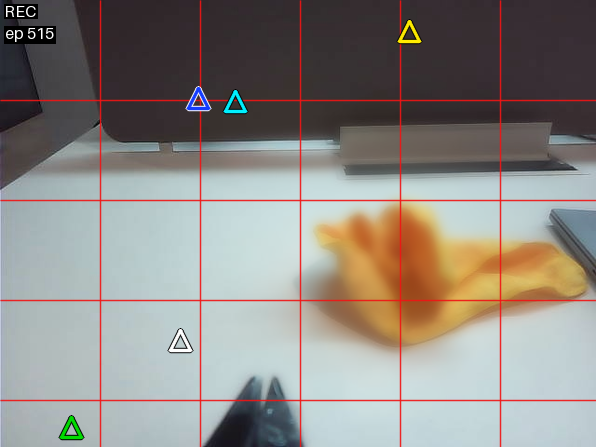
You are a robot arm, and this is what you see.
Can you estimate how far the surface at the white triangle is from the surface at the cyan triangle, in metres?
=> 0.512
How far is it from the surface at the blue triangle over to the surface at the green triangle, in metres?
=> 0.591
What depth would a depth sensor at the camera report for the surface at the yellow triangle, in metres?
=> 0.695
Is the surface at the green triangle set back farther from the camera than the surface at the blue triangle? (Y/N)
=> N
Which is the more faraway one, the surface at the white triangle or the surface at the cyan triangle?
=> surface at the cyan triangle
